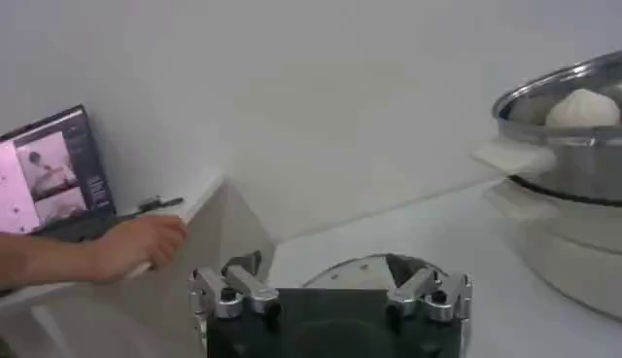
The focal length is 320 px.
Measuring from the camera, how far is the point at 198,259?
0.823 meters

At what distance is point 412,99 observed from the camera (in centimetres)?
65.0

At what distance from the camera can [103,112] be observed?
2.354 ft

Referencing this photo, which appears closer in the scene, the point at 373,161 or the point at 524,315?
the point at 524,315

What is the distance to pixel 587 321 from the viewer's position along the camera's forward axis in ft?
1.148

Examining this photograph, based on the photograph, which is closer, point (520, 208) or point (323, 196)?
point (520, 208)

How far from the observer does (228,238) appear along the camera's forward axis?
0.795m

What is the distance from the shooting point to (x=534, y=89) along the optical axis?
43.9 centimetres

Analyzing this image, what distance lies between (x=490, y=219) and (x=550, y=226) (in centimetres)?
23.8

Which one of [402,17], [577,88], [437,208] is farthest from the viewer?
[437,208]

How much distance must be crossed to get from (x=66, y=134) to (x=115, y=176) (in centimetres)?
13.1

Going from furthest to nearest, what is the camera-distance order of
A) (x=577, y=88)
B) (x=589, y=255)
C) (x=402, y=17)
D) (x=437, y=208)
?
(x=437, y=208) → (x=402, y=17) → (x=577, y=88) → (x=589, y=255)

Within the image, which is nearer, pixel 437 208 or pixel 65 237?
pixel 437 208

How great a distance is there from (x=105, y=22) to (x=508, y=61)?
0.809m

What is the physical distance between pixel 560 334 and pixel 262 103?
60.1 centimetres

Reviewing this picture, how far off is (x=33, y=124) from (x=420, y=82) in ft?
2.811

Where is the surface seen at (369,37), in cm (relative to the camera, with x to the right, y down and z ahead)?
(11.2, -28.2, 62.0)

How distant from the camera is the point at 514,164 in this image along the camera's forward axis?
31.3 centimetres

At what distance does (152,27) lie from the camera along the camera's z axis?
2.125ft

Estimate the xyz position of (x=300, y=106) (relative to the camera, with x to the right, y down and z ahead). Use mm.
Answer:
(-23, -161, 674)

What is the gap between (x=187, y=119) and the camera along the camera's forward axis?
0.705 metres

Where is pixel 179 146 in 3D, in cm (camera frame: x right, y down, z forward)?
(-30.2, -8.4, 72.8)

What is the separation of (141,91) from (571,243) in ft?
2.566
